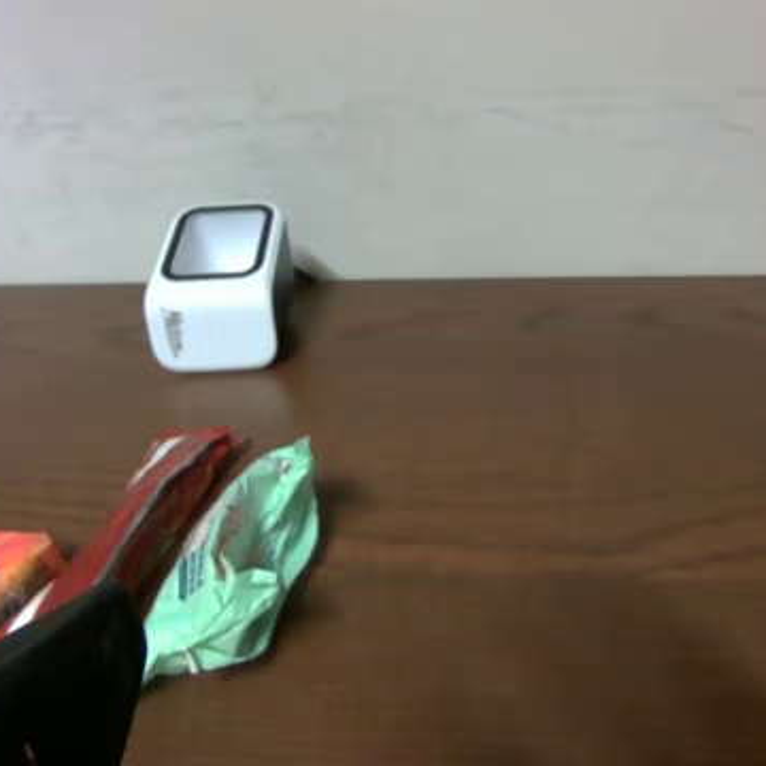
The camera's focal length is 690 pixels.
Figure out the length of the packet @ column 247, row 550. 10.6 centimeters.
